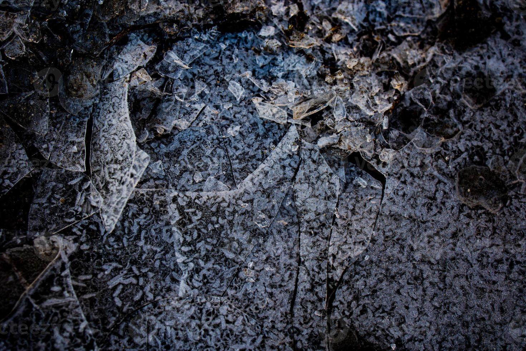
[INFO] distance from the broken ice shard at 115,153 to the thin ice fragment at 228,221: 14 cm.
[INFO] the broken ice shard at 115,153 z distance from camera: 42 cm.
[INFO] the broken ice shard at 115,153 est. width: 6 cm.
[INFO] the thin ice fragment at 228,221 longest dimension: 21 cm.
